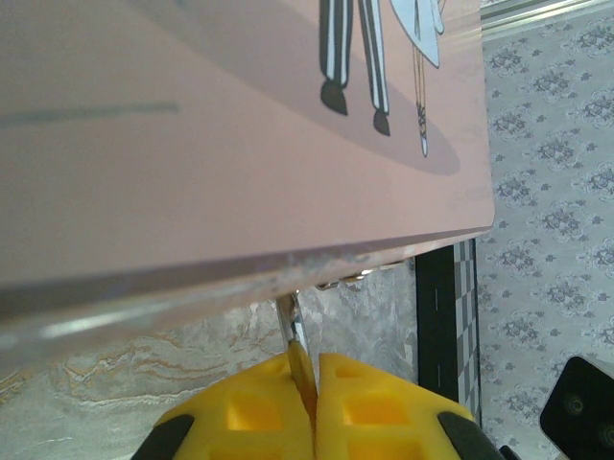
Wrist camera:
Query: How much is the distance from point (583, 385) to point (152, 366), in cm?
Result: About 17.7 centimetres apart.
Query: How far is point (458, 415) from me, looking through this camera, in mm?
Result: It's about 61 millimetres away.
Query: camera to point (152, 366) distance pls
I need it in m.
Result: 0.120 metres or so.
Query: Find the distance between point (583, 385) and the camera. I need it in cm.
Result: It's 16.2 centimetres away.
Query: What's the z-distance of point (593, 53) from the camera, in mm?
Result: 586 millimetres, roughly.
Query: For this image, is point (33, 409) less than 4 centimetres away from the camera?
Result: no
